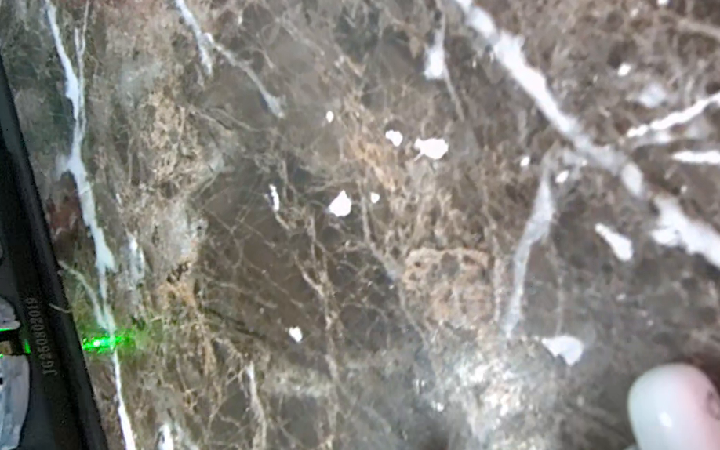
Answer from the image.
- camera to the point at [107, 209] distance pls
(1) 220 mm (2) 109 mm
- 1
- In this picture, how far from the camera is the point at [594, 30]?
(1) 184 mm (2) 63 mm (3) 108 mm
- 3
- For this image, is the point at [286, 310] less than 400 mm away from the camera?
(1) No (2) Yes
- 2
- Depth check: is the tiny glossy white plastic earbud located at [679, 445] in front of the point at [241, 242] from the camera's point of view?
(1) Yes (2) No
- 1
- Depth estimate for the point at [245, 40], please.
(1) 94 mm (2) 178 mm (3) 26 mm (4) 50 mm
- 2
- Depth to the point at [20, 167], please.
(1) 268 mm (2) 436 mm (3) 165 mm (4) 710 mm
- 1
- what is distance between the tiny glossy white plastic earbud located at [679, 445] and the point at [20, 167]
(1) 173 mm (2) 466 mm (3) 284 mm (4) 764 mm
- 3
